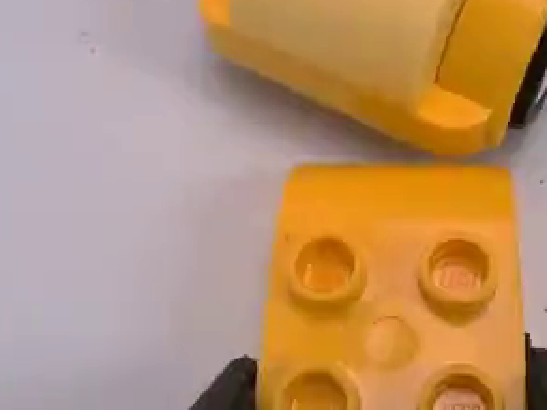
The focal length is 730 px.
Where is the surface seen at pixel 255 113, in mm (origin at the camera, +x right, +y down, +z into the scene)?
(-3, -16, 130)

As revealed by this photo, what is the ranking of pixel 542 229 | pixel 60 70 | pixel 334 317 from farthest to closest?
pixel 60 70, pixel 542 229, pixel 334 317

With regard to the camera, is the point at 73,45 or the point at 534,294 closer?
the point at 534,294

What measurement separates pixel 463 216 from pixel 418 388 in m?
0.023

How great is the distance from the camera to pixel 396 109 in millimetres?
104

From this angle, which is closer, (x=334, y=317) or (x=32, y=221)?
(x=334, y=317)

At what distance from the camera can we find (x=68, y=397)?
113 millimetres

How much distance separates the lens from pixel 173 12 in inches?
5.60

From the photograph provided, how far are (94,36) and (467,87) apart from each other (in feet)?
0.246

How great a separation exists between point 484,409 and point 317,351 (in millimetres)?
20

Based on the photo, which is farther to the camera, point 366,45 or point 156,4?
point 156,4

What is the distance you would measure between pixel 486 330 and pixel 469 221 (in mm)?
14

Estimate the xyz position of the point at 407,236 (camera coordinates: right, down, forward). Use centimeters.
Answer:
(1.7, 0.4, 9.3)

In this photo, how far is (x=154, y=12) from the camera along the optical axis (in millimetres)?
143

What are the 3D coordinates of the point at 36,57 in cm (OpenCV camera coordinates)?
(-4.3, -2.8, 14.1)

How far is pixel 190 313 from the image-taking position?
11.6cm

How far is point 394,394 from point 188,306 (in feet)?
0.137

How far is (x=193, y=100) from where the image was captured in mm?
133

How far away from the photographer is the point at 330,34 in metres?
0.101

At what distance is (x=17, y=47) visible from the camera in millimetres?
143

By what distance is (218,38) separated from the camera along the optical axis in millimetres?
116

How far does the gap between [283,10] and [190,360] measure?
0.053 meters

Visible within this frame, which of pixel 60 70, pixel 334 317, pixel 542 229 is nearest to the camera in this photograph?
pixel 334 317
